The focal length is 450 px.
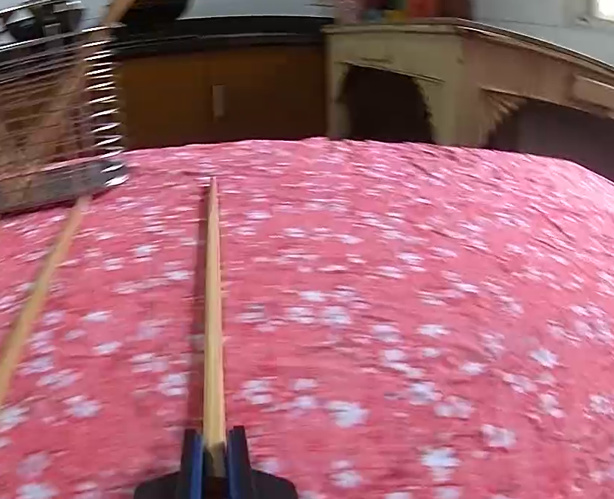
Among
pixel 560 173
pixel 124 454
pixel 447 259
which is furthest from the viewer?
pixel 560 173

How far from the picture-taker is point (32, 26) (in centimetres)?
123.2

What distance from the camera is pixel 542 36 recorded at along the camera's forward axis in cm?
138.7

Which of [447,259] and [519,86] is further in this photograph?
[519,86]

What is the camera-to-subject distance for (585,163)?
137.9cm

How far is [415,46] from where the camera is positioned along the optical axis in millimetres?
859

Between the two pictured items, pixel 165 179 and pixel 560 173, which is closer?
pixel 165 179

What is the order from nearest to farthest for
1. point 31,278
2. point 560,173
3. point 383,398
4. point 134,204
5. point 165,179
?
point 383,398 → point 31,278 → point 134,204 → point 165,179 → point 560,173

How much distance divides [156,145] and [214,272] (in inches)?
51.60

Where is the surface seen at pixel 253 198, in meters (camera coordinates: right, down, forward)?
(-0.036, -0.036, 0.313)

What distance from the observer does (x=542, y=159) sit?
57.6 cm

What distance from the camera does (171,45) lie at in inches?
50.36

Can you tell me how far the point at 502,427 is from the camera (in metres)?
0.137

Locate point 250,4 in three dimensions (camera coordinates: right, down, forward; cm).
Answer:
(-18.7, -109.3, 178.5)

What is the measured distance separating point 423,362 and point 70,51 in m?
0.302

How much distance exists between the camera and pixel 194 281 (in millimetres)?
207

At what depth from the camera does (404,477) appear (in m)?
0.118

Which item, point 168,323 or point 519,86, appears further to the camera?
point 519,86

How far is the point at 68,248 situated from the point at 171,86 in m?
1.242

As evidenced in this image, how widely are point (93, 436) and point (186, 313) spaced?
0.072 m

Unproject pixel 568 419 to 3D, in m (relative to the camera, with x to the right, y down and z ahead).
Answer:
(0.102, 0.056, 0.141)

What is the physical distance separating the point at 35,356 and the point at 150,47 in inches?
53.23

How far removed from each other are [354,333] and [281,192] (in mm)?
171
